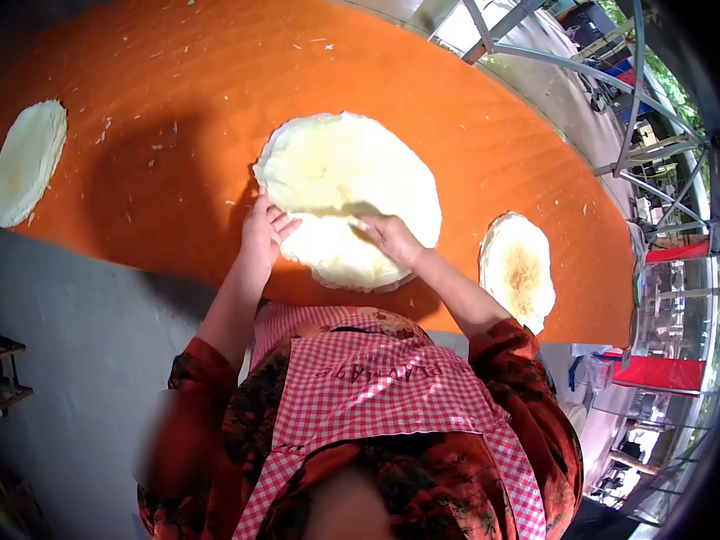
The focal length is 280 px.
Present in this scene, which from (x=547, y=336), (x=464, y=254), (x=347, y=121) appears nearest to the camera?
(x=347, y=121)

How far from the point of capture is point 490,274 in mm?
716

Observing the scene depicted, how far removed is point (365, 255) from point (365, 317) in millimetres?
221

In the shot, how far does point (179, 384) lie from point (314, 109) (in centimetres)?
62.4

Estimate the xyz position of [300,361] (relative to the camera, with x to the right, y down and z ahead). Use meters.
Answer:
(-0.064, 0.101, 0.288)

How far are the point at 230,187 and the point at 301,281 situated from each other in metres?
0.245

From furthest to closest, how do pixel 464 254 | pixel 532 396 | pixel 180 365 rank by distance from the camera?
pixel 464 254 → pixel 180 365 → pixel 532 396

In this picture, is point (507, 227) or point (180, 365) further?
point (507, 227)

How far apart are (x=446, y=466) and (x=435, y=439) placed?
28 mm

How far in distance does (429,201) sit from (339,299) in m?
0.313

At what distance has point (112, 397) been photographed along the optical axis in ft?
3.372

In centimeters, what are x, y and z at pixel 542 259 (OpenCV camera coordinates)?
(65.4, -3.9, 82.9)

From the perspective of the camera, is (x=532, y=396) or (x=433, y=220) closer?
(x=532, y=396)

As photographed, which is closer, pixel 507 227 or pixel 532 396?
pixel 532 396

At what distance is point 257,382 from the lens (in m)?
0.260

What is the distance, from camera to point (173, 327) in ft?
3.555

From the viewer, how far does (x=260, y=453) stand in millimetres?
174

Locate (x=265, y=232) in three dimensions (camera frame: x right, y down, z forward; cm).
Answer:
(-14.3, -5.8, 40.3)

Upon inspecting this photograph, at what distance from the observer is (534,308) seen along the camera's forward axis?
80.4 centimetres

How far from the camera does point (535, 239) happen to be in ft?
2.676

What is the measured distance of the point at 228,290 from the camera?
1.190 ft

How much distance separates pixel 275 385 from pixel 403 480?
6.59 inches

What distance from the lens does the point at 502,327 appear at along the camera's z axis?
0.376 meters
